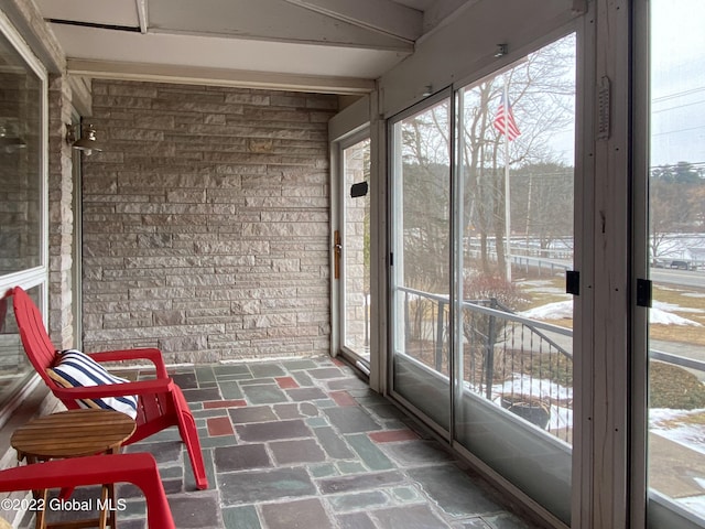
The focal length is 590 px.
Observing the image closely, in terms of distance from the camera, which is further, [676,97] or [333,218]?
[333,218]

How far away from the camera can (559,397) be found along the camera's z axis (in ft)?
7.79

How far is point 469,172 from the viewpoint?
3006 millimetres

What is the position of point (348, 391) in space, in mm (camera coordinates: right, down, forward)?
(-29, 941, 4383)

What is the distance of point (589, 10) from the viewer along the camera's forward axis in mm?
2055

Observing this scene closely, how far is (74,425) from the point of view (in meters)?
2.09

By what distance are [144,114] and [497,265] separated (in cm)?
356

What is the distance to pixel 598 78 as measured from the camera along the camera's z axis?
2025mm

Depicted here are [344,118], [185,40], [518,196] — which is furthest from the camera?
[344,118]

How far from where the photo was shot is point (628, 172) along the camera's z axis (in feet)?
6.33

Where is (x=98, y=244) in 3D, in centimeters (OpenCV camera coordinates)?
(-214, -17, 500)

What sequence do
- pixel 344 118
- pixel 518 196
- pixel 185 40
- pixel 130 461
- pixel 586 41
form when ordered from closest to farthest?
1. pixel 130 461
2. pixel 586 41
3. pixel 518 196
4. pixel 185 40
5. pixel 344 118

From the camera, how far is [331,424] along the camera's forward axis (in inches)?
143

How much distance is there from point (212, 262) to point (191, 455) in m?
2.71

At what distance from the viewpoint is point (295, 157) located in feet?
17.9

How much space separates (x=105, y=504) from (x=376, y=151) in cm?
290

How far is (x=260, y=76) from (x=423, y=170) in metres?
1.32

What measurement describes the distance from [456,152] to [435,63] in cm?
56

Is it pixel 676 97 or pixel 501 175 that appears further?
pixel 501 175

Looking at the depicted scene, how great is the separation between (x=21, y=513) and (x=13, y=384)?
72 cm

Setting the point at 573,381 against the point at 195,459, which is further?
the point at 195,459

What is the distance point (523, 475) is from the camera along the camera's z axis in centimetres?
260

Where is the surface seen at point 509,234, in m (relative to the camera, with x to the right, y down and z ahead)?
(0.71, -0.14, 2.68)
